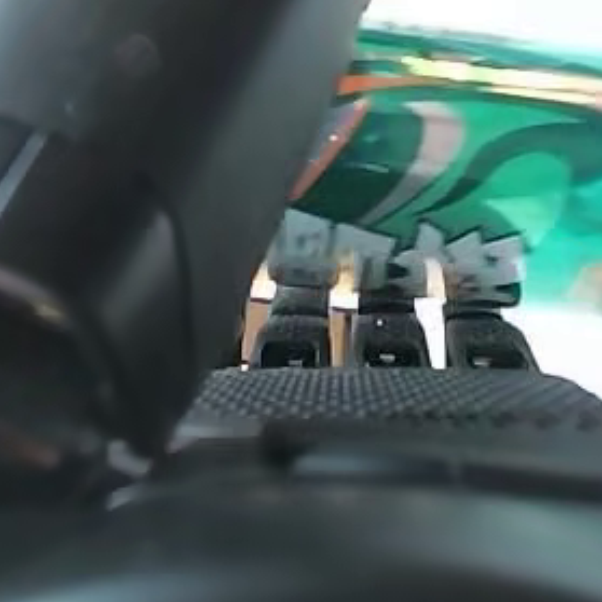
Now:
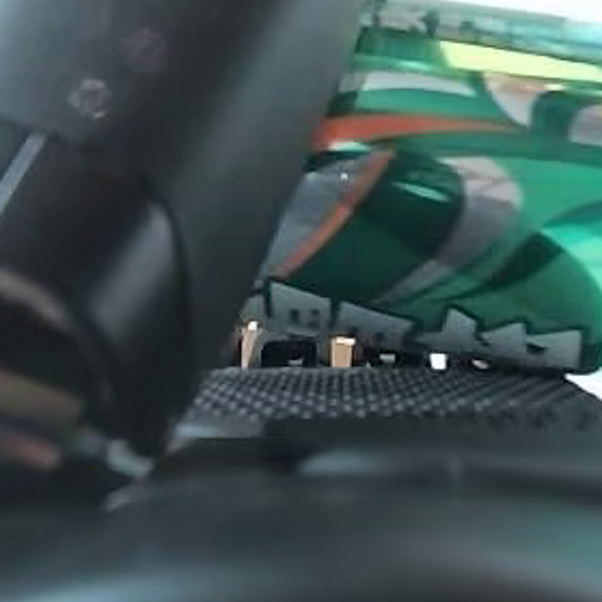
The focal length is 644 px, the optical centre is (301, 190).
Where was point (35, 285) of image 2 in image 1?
on the gripper
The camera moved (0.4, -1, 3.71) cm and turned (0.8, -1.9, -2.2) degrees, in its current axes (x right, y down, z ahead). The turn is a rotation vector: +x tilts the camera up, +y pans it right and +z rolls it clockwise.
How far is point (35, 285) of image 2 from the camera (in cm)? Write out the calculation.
Match in image 1: it moves with the camera, so can't triangulate
Estimated depth ≈ 4.9 cm
